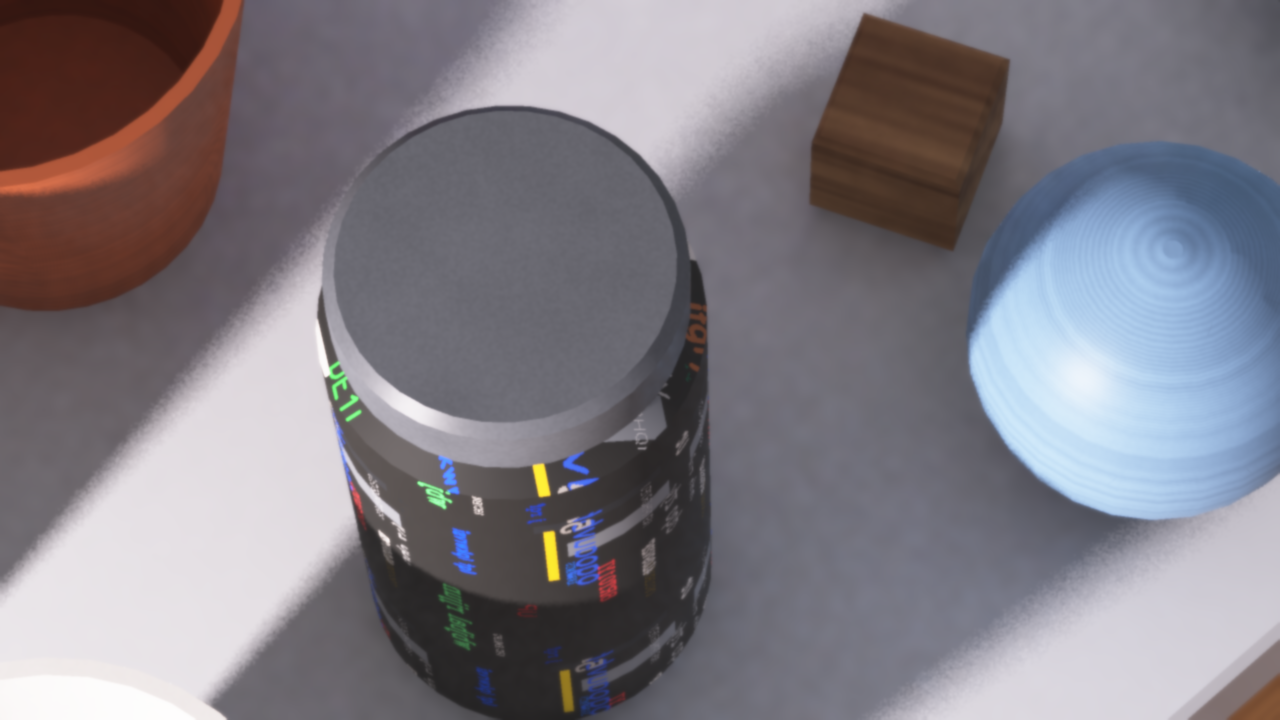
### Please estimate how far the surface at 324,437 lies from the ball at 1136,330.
15.7 cm

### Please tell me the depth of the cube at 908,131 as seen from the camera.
78.6 cm

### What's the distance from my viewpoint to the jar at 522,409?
65.3 cm

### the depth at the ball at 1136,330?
73.2 cm

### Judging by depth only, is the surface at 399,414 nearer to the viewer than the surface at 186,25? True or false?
true

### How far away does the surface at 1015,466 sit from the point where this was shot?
79.0 cm

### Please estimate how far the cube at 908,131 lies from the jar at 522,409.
15.7 cm

